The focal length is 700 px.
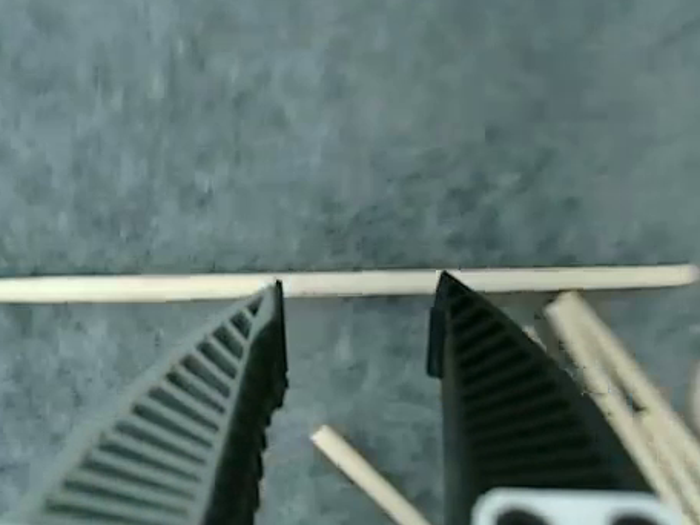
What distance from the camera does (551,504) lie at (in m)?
0.079

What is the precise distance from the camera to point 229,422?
98 millimetres

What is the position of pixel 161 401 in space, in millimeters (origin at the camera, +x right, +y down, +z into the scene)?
(-27, 20, 101)

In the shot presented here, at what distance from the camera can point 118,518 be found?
8.2 cm

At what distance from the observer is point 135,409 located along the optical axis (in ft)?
0.323

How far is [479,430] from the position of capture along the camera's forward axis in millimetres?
96

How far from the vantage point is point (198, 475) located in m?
0.088

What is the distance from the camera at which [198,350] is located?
0.110 meters

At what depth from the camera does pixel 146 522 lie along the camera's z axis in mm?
81

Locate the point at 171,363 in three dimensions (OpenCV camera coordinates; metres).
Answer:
(-0.027, 0.015, 0.107)
